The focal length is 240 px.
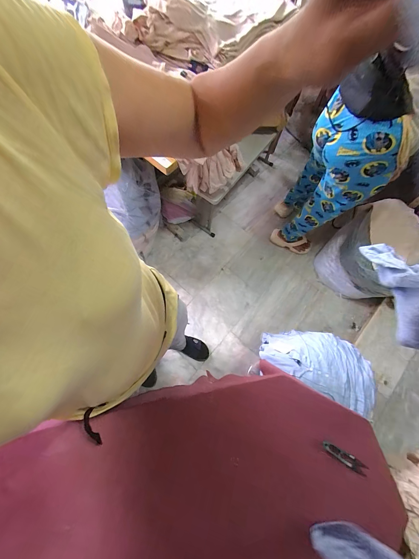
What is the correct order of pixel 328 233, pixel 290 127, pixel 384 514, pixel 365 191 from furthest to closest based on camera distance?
pixel 290 127 > pixel 328 233 > pixel 365 191 > pixel 384 514

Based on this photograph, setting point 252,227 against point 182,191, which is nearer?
point 182,191

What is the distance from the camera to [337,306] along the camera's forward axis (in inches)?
59.86

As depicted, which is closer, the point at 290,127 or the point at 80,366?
the point at 80,366

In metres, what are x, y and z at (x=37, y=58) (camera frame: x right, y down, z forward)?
(-0.121, -0.156, 0.170)

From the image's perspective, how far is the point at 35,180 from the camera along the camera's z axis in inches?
7.50

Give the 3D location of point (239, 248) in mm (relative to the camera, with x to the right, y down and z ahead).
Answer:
(205, -210, 1645)

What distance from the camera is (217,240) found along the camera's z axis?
1.64 meters

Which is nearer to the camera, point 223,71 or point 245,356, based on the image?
point 223,71

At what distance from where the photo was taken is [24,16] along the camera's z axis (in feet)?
0.54

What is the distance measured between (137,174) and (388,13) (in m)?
1.20

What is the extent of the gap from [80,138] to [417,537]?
128.4 centimetres

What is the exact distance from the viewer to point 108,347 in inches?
12.21

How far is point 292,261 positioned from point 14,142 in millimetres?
1565

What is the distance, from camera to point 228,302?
1.50 meters

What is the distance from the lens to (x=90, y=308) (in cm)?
26.4

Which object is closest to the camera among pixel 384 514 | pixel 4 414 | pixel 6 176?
pixel 6 176

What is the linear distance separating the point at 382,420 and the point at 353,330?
18.54 inches

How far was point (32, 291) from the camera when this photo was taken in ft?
0.69

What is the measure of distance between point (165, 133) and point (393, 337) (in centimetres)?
167.4

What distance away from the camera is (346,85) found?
30.78 inches

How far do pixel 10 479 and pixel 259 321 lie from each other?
1213 millimetres

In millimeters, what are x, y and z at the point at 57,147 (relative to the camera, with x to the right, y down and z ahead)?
(-124, -108, 197)
